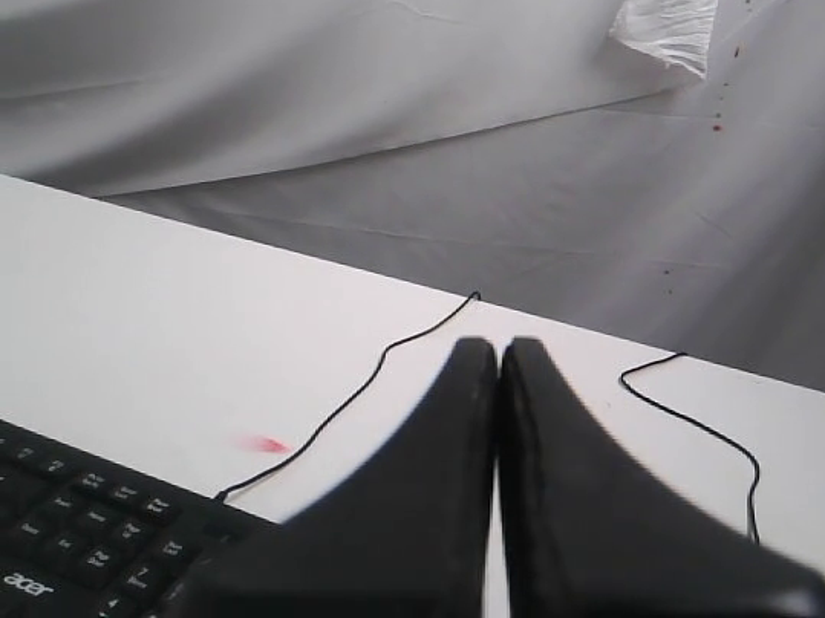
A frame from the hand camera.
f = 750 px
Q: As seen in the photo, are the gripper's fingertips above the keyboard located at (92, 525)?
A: yes
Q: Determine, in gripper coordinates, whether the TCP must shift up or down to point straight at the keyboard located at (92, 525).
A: down
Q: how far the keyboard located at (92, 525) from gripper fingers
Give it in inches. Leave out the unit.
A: 12.5
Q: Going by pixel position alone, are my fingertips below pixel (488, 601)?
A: no
